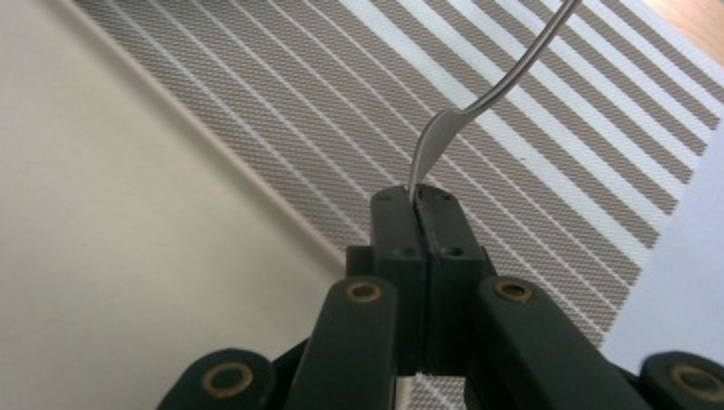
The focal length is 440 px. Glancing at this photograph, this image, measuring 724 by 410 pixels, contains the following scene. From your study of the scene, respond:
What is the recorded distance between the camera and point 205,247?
0.486 ft

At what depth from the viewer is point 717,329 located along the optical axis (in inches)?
7.47

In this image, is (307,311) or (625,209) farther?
(625,209)

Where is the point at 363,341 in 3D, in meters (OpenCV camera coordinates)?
(0.000, 0.019, 0.063)

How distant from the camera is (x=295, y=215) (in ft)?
0.50

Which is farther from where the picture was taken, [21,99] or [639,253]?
[639,253]

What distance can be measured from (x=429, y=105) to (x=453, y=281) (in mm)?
124

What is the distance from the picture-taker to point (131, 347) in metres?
0.14

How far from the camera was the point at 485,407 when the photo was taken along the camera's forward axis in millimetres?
72

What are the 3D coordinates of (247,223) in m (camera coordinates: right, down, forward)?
(-0.040, 0.006, 0.153)

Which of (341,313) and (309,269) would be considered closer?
(341,313)

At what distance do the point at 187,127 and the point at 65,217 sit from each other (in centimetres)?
4.8

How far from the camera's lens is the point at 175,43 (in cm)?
17.2

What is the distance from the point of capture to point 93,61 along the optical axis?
15.9cm

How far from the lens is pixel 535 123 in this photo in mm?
201

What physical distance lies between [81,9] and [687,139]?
0.29 metres

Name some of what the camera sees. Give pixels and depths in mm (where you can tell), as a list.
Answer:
- striped placemat [369, 79]: 187 mm
- metal fork [509, 83]

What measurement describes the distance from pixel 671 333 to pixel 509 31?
15.7 centimetres
